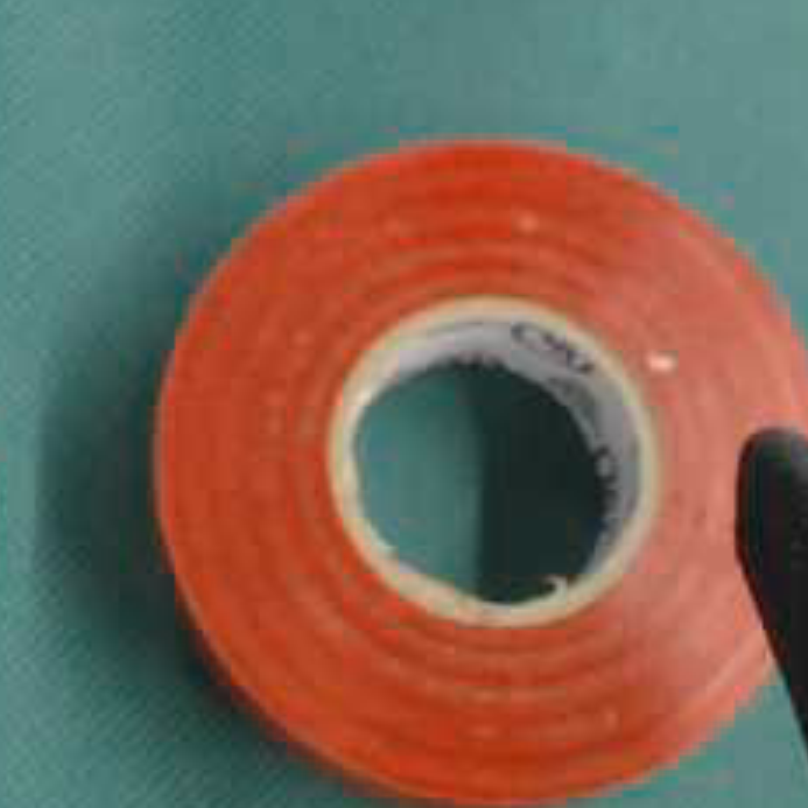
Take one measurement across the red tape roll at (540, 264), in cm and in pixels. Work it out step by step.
Real size ≈ 7.3 cm
Opposite edges: (410, 800), (546, 149)
Size in the image = sqrt((546 - 410)^2 + (800 - 149)^2) = 665 px
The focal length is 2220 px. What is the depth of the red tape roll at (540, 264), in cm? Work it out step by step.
Depth = focal length * real size / size in the image = 2220 * 7.3 / 665 = 24.4 cm
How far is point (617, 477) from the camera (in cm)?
24.9
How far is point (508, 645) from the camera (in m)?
0.23
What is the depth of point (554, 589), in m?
0.24
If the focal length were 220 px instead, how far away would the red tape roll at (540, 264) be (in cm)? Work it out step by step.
Depth = focal length * real size / size in the image = 220 * 7.3 / 665 = 2.4 cm
